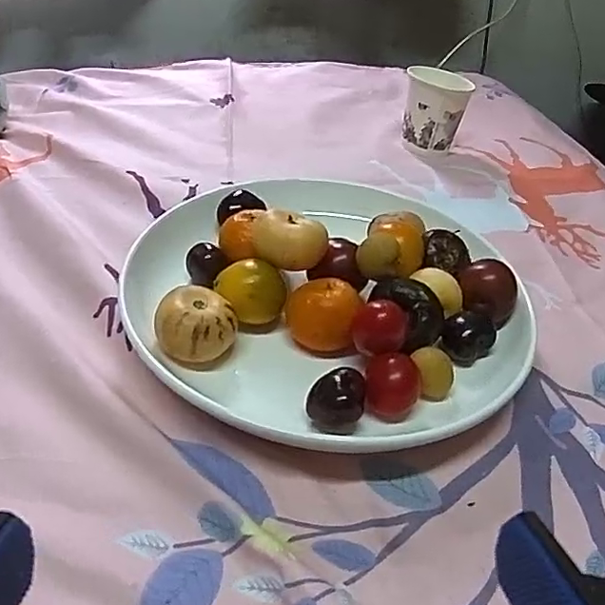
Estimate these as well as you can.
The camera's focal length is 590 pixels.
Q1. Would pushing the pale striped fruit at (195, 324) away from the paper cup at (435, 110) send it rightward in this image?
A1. no

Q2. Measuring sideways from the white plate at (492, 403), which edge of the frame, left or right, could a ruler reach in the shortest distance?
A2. right

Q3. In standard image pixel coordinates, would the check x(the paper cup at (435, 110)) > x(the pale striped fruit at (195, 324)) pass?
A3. yes

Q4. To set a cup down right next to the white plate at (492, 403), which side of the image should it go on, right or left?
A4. right

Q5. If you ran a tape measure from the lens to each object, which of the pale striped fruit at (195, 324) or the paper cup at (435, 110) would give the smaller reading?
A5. the pale striped fruit

